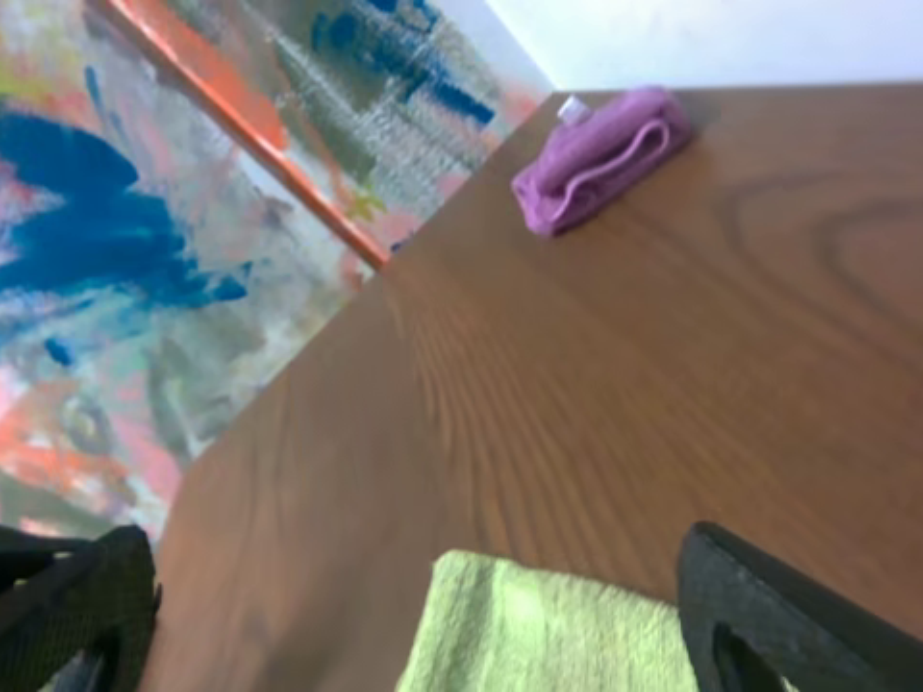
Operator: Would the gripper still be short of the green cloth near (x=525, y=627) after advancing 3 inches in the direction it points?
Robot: yes
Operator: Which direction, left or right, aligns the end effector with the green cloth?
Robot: For the green cloth, it's right.
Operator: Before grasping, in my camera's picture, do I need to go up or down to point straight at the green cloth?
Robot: Down from the camera's view.
